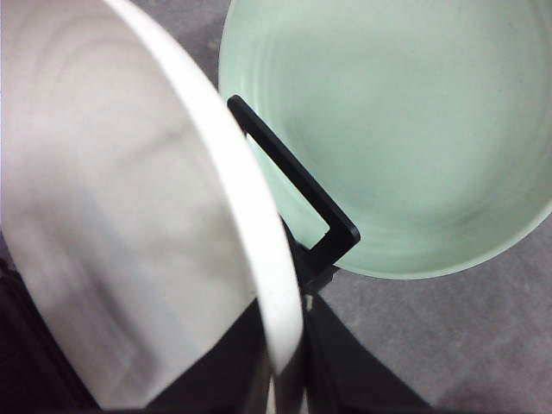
In camera coordinates, the surface at column 188, row 252 has a depth of 0.161 meters.
The 3D distance between the surface at column 285, row 226 and the surface at column 524, row 249 comes to 0.188 meters.
The distance between the lens and the surface at column 332, row 341 is 0.092 meters.
The z-distance from the camera to the surface at column 149, row 308 is 0.184 meters.
In camera coordinates, the surface at column 375, row 104 has a depth of 0.227 meters.
Judging by eye, the surface at column 215, row 17 is 0.340 meters from the camera.
Relative to the camera, the surface at column 524, row 249 sits at a depth of 0.300 meters.
In this image, the depth of the surface at column 285, row 226 is roughly 0.254 meters.
